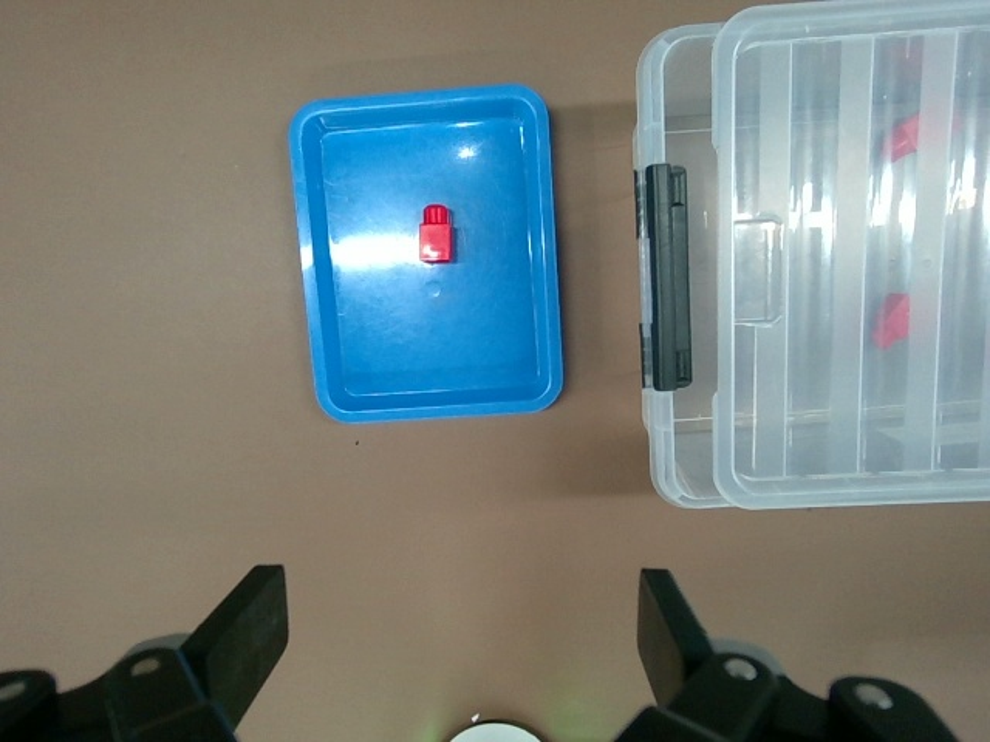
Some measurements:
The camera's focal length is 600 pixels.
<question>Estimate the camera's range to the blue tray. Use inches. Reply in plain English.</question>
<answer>Maybe 25.8 inches.</answer>
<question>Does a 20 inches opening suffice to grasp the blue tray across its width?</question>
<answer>yep</answer>
